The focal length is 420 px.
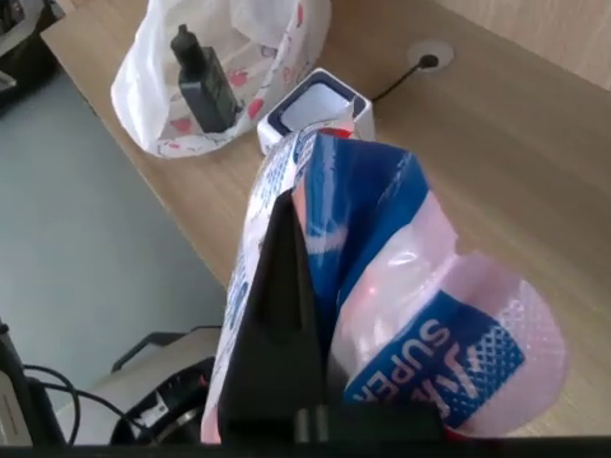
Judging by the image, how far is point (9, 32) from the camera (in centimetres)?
166.2

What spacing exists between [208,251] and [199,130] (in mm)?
180

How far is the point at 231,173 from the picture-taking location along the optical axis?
20.48 inches

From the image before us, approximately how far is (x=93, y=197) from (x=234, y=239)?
125.8 cm

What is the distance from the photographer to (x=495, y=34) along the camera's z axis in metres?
0.550

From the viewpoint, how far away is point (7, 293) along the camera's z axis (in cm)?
135.6

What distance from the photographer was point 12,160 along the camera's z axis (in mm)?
1641

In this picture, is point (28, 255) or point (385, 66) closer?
point (385, 66)

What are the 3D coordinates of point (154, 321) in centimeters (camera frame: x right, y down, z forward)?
(-46.6, 28.6, 125.9)

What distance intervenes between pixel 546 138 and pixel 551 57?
0.112m

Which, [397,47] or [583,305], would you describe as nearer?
[583,305]

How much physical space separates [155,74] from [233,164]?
144 mm

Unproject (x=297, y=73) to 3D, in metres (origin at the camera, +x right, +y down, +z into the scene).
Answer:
(-0.012, -0.207, 0.552)

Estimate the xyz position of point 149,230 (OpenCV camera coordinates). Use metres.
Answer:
(-0.541, 0.007, 1.412)

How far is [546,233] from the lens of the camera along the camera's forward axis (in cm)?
42.8

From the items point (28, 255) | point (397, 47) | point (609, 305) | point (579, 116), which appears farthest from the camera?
point (28, 255)

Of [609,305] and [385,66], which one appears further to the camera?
[385,66]

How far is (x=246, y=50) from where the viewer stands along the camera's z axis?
618 mm

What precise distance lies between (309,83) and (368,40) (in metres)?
0.165

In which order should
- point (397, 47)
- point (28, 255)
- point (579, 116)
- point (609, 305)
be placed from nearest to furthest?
point (609, 305) < point (579, 116) < point (397, 47) < point (28, 255)

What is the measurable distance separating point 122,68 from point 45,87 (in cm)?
167.4

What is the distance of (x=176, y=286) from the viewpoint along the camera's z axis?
1303 millimetres

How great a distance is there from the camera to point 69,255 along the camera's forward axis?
1.404 metres
